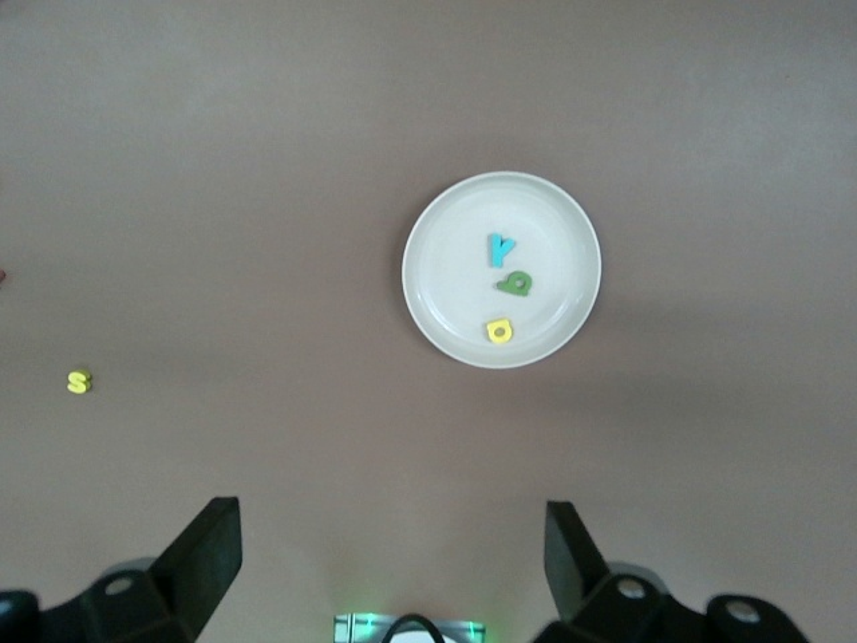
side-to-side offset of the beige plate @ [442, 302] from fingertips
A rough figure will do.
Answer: Right: 1 in
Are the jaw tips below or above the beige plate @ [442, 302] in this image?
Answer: Below
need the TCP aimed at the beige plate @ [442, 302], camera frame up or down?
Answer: Up
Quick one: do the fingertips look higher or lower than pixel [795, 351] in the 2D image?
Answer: Lower
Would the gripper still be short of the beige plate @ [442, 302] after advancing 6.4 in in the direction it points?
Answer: Yep
